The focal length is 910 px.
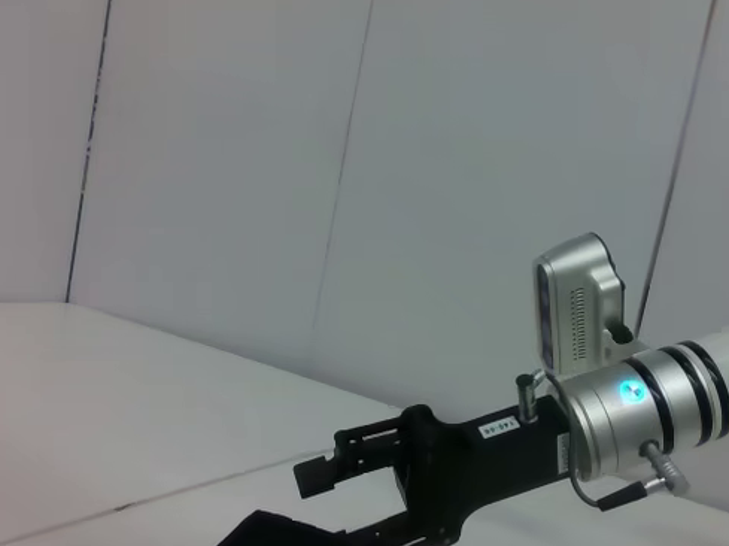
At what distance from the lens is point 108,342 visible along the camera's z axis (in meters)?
1.059

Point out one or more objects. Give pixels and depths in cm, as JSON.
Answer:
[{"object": "white panelled wall", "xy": [358, 142], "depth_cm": 105.2}]

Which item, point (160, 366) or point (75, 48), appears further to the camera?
point (75, 48)

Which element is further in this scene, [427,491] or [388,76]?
[388,76]

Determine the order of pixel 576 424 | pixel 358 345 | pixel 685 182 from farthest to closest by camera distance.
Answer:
pixel 358 345
pixel 685 182
pixel 576 424

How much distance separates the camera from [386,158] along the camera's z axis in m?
1.037

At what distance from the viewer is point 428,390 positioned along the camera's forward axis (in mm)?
1015

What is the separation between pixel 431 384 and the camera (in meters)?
1.013

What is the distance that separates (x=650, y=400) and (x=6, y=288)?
2.977 ft

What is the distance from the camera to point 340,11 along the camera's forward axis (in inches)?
41.72

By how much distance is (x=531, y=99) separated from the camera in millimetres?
958

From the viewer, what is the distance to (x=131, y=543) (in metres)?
0.550

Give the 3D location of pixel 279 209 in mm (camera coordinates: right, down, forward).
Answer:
(-103, -76, 1102)

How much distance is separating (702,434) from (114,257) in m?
0.886

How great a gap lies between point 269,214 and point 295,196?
43 mm

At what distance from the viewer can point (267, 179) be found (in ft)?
3.636

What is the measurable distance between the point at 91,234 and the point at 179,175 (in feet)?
0.523

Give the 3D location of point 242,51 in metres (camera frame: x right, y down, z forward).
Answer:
(-0.148, -0.268, 1.120)
